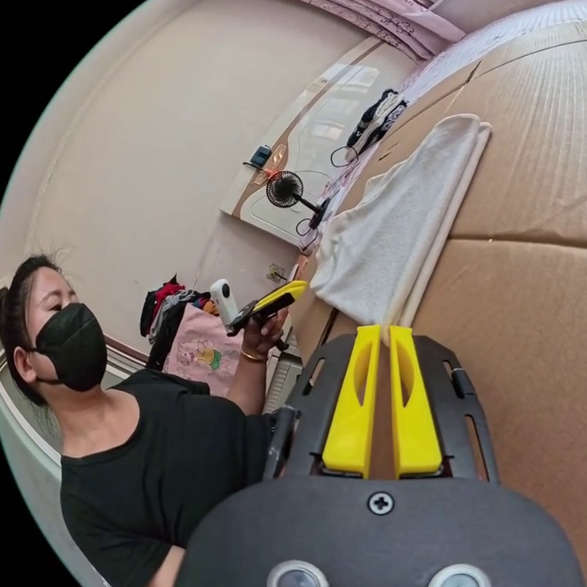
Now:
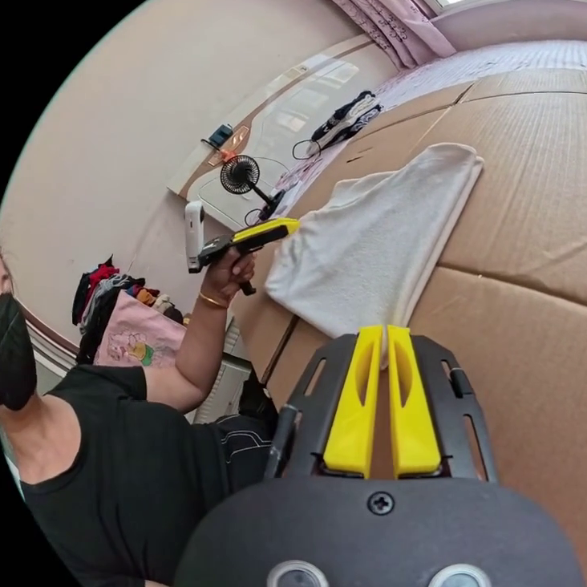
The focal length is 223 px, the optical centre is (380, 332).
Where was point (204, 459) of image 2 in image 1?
[251, 442]
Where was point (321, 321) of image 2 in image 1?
[352, 309]
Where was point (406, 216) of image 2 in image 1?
[420, 196]
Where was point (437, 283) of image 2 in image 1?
[448, 256]
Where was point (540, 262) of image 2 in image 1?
[552, 212]
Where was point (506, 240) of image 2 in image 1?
[516, 198]
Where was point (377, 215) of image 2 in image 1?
[396, 202]
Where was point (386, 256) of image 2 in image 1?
[403, 238]
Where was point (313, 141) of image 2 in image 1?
[349, 147]
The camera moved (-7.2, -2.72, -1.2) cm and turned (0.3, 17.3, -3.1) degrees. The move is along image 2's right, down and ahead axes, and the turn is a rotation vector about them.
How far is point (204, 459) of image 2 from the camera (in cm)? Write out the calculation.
Same point in image 1: (251, 442)
Lens distortion: too large to triangulate
Depth by eye ≈ 38.7 cm
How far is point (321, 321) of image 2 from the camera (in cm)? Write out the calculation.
Same point in image 1: (352, 309)
Lens distortion: small
With the camera's turn undone = (352, 309) rotated by (-0.3, -17.3, 3.1) degrees = (280, 305)
Shift in x = 280 - 321 = -41 px
Pixels from centre = 280 - 380 = -100 px
Depth = (focal length · move right - pixels from centre · move ahead) / shift = (223 · (-7.2) - (-100) · (-1.2)) / (-41) = (-1605.6 - 120) / (-41) = -1725.6 / (-41) = 42.1 cm
